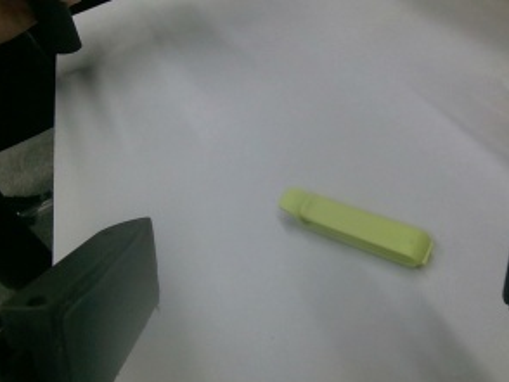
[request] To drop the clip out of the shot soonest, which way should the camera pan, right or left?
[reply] left
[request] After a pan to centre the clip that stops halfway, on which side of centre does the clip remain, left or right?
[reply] right
